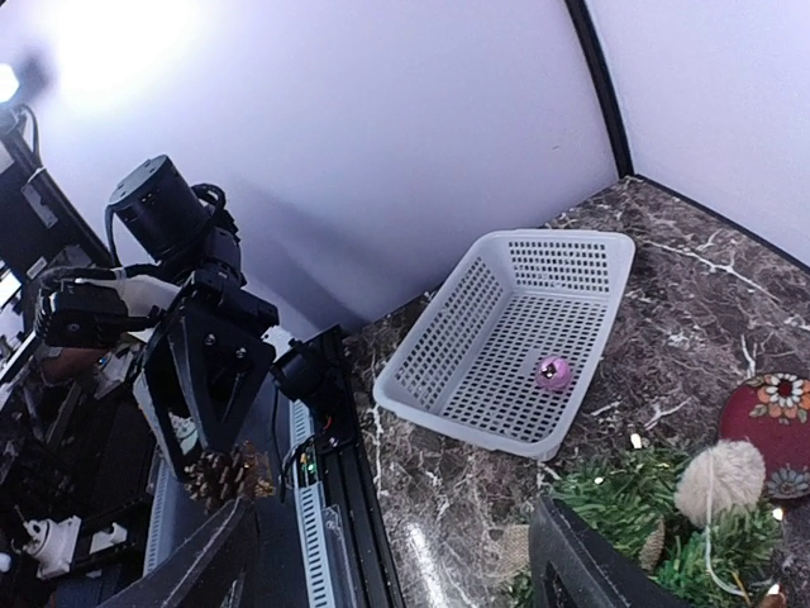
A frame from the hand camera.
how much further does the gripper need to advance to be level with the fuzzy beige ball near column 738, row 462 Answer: 0.059 m
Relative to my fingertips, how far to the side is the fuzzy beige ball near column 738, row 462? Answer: right: 0.189 m
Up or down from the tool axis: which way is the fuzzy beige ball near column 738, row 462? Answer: down
